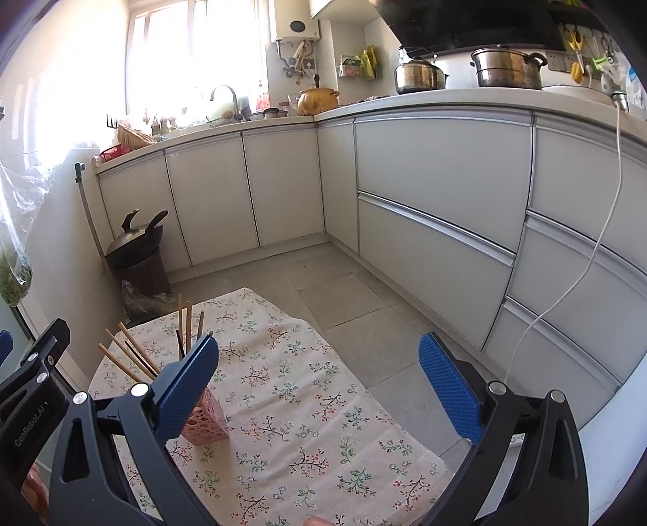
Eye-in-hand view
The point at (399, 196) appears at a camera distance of 0.801 metres.
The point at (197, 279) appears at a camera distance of 1.298 metres.
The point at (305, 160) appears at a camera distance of 1.277 metres.
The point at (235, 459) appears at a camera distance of 0.283 metres.
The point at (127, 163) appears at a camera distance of 0.880 metres.
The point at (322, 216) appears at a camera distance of 1.473 metres.
